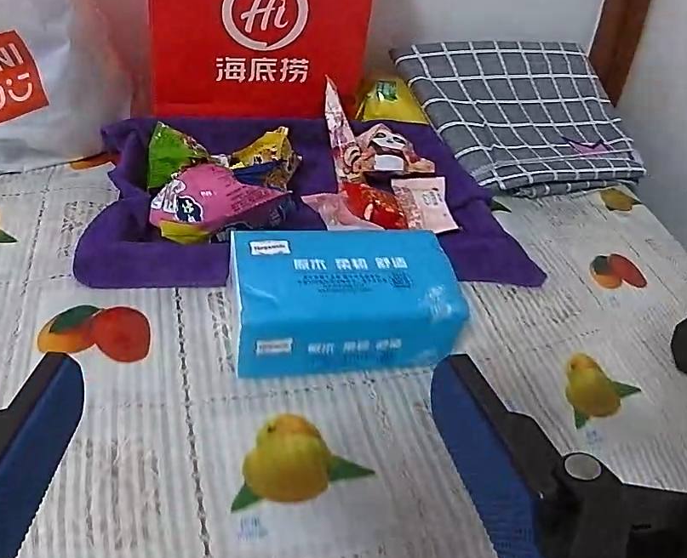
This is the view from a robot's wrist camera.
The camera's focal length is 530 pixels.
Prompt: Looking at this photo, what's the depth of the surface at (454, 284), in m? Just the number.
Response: 0.356

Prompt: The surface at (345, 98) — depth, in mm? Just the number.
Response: 547

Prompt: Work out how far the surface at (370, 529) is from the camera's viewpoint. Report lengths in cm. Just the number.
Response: 27.7

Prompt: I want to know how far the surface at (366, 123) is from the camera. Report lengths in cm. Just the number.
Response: 56.2

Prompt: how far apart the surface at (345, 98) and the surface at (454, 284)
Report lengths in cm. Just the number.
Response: 28.6

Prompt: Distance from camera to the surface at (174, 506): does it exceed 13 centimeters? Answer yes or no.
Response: yes

